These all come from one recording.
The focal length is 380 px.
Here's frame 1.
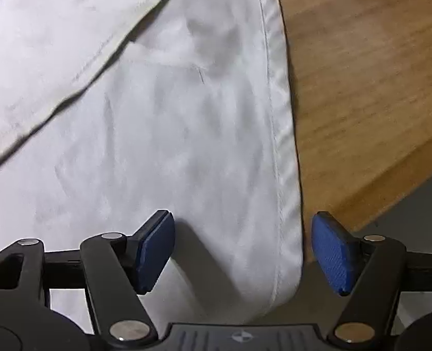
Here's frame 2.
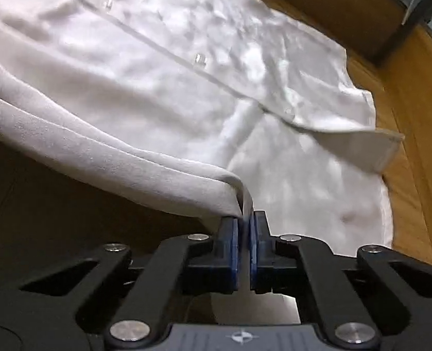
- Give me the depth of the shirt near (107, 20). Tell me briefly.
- Roughly 299 millimetres.
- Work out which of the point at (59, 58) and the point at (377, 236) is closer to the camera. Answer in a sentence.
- It's the point at (59, 58).
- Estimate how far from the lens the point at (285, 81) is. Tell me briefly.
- Approximately 407 millimetres.
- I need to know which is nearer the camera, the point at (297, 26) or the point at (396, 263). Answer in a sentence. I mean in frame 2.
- That's the point at (396, 263).
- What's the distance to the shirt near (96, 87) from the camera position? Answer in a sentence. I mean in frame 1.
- I'd estimate 189 millimetres.
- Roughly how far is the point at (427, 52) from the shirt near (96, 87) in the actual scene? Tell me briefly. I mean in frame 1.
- approx 183 millimetres
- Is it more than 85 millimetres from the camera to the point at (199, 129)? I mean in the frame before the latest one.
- yes
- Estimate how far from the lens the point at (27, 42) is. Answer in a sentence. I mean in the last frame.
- It's roughly 223 millimetres from the lens.
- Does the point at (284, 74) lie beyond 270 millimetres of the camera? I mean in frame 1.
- no
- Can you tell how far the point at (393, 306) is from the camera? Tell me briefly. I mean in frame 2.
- Estimated at 67 millimetres.
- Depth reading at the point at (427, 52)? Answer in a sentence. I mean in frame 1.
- It's about 189 millimetres away.
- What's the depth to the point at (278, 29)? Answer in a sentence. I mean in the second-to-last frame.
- It's about 195 millimetres away.
